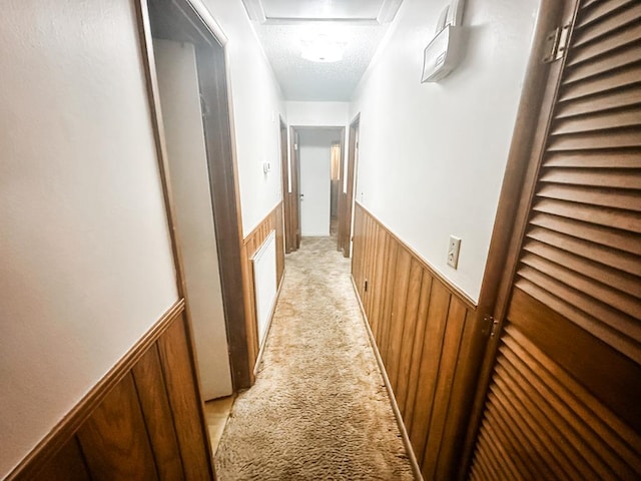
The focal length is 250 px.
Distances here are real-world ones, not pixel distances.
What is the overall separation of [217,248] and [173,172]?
44cm

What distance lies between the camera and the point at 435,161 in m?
1.07

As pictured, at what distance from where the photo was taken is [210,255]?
141 centimetres

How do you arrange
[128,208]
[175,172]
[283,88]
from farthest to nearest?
[283,88]
[175,172]
[128,208]

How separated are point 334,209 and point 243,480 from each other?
19.0 ft

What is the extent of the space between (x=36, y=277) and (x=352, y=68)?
2834 mm

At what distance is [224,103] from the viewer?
1.24m

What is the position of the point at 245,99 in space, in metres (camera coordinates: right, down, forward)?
(-0.47, -0.89, 1.61)

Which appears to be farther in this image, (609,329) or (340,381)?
(340,381)

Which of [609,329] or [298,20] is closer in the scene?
[609,329]

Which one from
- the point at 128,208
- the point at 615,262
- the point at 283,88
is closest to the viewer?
the point at 615,262

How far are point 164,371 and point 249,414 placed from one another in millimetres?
1046

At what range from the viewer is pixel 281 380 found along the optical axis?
1.78 metres

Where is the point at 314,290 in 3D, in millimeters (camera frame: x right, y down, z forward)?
(-67, 600, 3066)

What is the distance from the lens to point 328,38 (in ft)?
6.05

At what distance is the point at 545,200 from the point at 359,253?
2.32m

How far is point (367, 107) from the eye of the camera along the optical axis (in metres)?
2.51

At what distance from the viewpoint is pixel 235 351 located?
162 centimetres

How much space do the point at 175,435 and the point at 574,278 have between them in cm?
116

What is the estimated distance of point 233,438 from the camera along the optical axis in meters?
1.41

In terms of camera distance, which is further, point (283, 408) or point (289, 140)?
point (289, 140)

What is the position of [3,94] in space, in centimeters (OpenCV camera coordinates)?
(-44, -20, 35)

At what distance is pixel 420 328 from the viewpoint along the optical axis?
1213 mm
